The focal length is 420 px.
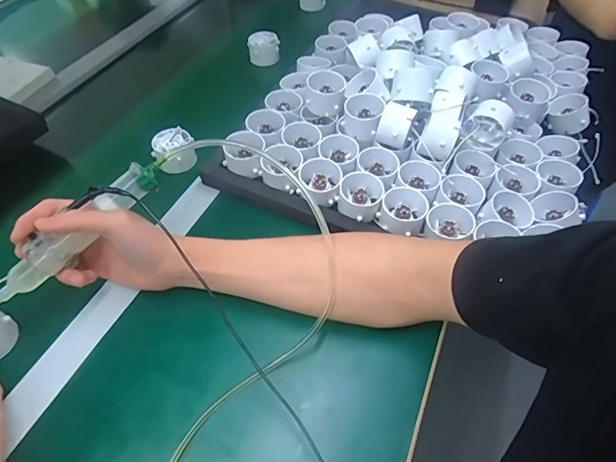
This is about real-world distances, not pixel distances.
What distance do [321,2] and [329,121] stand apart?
43.9 centimetres

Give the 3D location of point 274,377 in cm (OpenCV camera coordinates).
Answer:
(-3.1, 13.4, 38.6)

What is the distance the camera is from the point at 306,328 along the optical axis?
16.07 inches

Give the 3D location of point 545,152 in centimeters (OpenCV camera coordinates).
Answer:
(29.3, -9.7, 52.1)

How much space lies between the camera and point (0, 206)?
22.83 inches

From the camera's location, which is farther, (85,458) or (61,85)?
(61,85)

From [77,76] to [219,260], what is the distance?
0.52 metres

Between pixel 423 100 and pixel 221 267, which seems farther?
pixel 423 100

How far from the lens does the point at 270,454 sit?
0.35 metres

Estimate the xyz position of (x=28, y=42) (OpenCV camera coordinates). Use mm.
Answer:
(-1008, -683, 1524)

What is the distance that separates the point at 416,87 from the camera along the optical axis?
495 millimetres

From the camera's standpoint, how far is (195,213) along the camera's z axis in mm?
532

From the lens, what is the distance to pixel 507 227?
0.44 metres

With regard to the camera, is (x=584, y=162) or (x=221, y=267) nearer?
(x=221, y=267)

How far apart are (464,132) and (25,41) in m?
1.66

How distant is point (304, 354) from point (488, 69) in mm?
445

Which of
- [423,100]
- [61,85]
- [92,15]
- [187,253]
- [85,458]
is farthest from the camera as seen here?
[92,15]

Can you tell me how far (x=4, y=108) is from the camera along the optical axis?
0.56 metres

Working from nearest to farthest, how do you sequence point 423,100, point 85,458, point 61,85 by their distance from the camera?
point 85,458
point 423,100
point 61,85

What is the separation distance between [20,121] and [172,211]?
0.809 ft

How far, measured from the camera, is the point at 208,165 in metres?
0.52

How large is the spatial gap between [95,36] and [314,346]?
5.451 ft

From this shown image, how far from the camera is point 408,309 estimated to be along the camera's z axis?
1.272 ft
